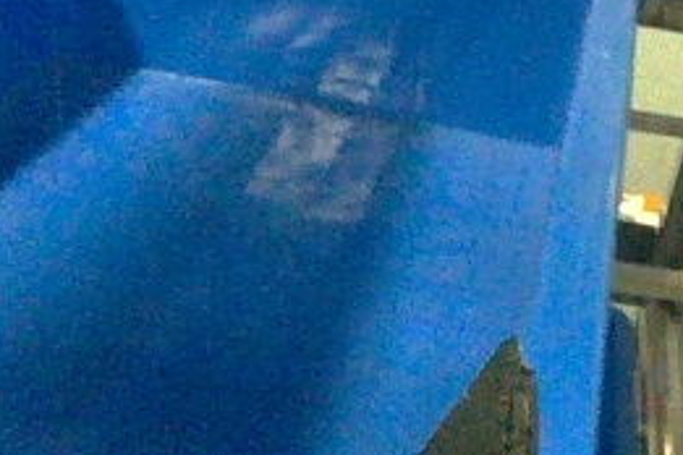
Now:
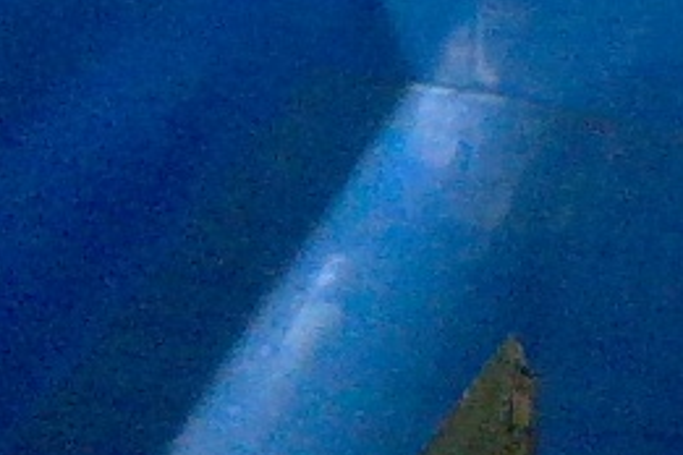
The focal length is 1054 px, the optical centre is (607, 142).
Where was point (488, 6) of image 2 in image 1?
[214, 9]
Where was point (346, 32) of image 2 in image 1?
[86, 27]
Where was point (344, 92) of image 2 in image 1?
[81, 77]
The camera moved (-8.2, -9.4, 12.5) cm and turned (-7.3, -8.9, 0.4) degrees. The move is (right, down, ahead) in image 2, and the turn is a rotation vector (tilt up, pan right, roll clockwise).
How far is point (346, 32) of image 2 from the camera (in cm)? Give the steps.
In image 1: (86, 27)
Lens distortion: small
Without the rotation = (86, 27) rotated by (7.3, 8.9, -0.4) degrees = (267, -97)
Disparity in y = -97 - 32 = -129 px
Pixels from centre = -97 - 142 = -239 px
Depth = (focal length · move down - pixels from centre · move ahead) / disparity = (1054 · (-9.4) - (-239) · 12.5) / (-129) = (-9907.6 - (-2987.5)) / (-129) = -6920.1 / (-129) = 53.6 cm
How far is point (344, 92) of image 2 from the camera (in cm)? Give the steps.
In image 1: (81, 77)
Lens distortion: small
Without the rotation = (81, 77) rotated by (7.3, 8.9, -0.4) degrees = (265, -49)
Disparity in y = -49 - 92 = -141 px
Pixels from centre = -49 - 142 = -191 px
Depth = (focal length · move down - pixels from centre · move ahead) / disparity = (1054 · (-9.4) - (-191) · 12.5) / (-141) = (-9907.6 - (-2387.5)) / (-141) = -7520.1 / (-141) = 53.3 cm
